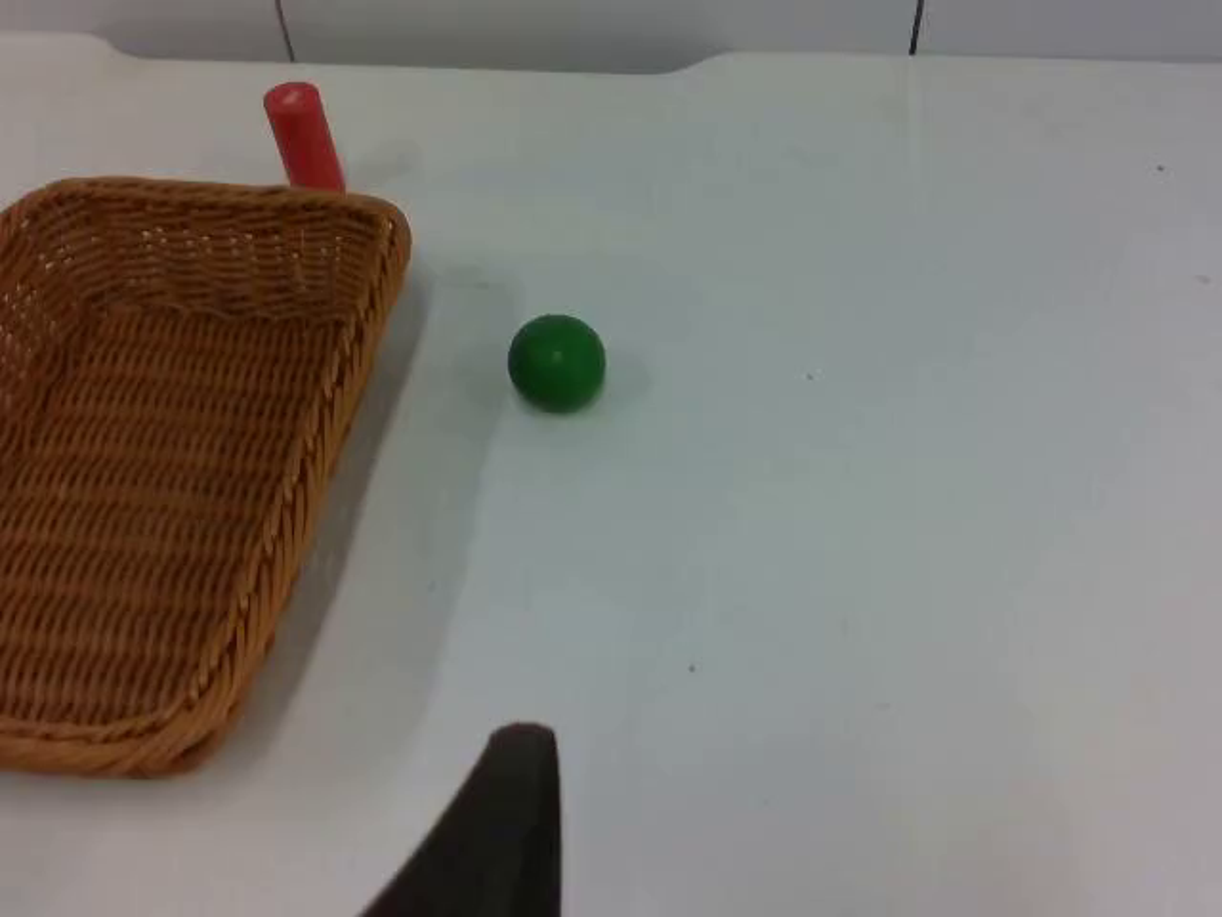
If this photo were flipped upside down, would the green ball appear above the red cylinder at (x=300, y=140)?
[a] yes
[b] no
a
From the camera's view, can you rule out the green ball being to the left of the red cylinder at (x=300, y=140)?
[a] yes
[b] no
a
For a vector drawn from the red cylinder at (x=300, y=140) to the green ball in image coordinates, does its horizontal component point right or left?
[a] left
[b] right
b
